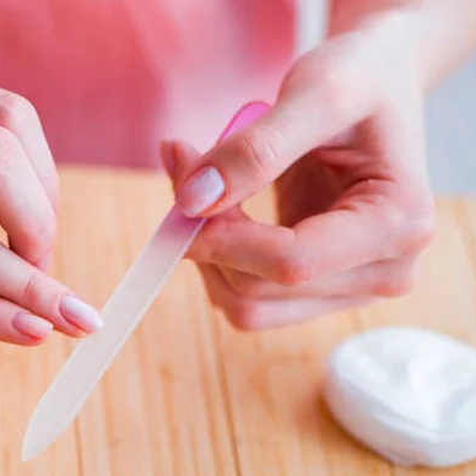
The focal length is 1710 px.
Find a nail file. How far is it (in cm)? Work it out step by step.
Location: (118, 318)
Endpoints: (22, 460), (260, 104)
Apparent size = sqrt((260 - 22)^2 + (460 - 104)^2) = 428 px
Physical size ≈ 13.0 cm
Depth = focal length * physical size / apparent size = 1710 * 13.0 / 428 = 51.9 cm
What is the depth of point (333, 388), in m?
0.559
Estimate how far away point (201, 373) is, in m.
0.575
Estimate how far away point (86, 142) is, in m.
0.701
